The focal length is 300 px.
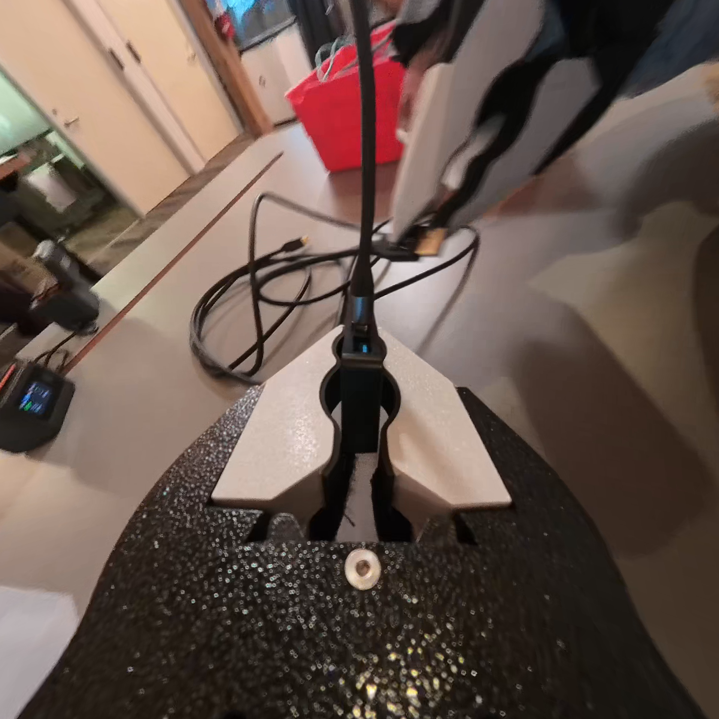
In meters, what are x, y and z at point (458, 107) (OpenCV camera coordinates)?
(0.038, -0.098, 0.117)

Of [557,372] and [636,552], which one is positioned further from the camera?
[557,372]

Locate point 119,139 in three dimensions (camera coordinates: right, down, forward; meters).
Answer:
(-2.552, -2.333, 3.205)

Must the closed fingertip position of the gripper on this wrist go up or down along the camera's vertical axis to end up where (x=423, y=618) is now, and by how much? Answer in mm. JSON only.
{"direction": "down", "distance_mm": 53}

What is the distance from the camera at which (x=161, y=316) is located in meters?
0.360

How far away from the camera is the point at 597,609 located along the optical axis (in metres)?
0.049

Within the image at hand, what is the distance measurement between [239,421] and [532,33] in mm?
172

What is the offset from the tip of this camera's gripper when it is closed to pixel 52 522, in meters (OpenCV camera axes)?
(-0.227, 0.136, 0.070)

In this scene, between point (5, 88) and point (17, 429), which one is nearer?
point (17, 429)

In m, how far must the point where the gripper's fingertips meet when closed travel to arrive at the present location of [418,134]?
0.085

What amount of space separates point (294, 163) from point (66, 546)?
589 millimetres

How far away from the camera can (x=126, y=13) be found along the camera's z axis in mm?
3113

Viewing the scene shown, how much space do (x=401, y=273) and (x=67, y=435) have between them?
341mm

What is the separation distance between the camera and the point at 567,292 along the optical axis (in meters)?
0.196

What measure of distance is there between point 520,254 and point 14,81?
171.94 inches

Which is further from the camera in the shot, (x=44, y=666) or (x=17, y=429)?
(x=17, y=429)

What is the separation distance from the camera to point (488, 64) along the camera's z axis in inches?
4.45

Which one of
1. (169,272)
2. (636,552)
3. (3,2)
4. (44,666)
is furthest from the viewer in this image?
(3,2)

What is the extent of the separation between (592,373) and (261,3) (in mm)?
5600

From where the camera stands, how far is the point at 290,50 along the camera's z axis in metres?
3.448

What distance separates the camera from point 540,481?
0.068 meters

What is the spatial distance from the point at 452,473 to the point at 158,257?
56.9 centimetres

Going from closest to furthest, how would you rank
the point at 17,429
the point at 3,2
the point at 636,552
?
1. the point at 636,552
2. the point at 17,429
3. the point at 3,2

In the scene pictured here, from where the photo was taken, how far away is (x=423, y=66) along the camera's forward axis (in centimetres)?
13.2

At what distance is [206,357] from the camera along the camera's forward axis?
0.261 metres

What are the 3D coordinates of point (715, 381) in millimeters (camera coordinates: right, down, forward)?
(166, 10, 141)

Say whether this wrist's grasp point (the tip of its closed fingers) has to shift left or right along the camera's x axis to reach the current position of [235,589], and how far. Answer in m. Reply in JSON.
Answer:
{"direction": "left", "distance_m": 0.020}
